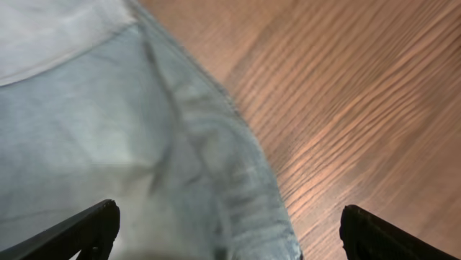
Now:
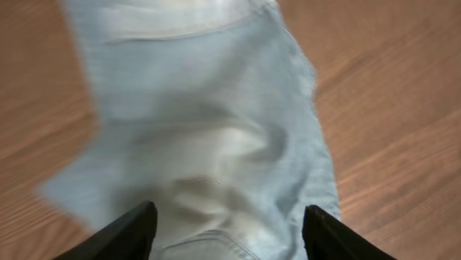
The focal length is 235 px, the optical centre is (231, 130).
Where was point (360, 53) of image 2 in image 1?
[269, 19]
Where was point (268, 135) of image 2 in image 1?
[186, 146]
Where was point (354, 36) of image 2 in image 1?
[256, 1]
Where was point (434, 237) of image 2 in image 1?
[413, 206]
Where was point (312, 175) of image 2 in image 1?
[250, 176]
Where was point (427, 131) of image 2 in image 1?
[375, 88]
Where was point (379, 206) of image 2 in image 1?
[340, 190]
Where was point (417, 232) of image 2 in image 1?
[391, 206]
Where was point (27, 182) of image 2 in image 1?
out of view
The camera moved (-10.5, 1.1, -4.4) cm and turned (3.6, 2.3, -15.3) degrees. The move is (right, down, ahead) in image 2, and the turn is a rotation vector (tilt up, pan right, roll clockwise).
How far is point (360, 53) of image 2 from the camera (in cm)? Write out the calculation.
Same point in image 1: (269, 19)
Lens distortion: small
Corrected for the turn = (269, 19) rotated by (-3.6, -2.3, 15.3) degrees = (284, 49)
Shift in x = 284 − 360 = -76 px
Pixels from centre = 284 − 231 = 53 px
Depth = (focal length × move right − pixels from centre × move ahead) / shift = (235 × (-10.5) − 53 × (-4.4)) / (-76) = (-2467.5 − (-233.2)) / (-76) = -2234.3 / (-76) = 29.4 cm
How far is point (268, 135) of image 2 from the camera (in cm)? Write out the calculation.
Same point in image 1: (186, 146)
Lens distortion: small
Corrected for the turn = (186, 146) rotated by (-3.6, -2.3, 15.3) degrees = (171, 147)
Shift in x = 171 − 268 = -97 px
Pixels from centre = 171 − 231 = -60 px
Depth = (focal length × move right − pixels from centre × move ahead) / shift = (235 × (-10.5) − (-60) × (-4.4)) / (-97) = (-2467.5 − 264) / (-97) = -2731.5 / (-97) = 28.2 cm
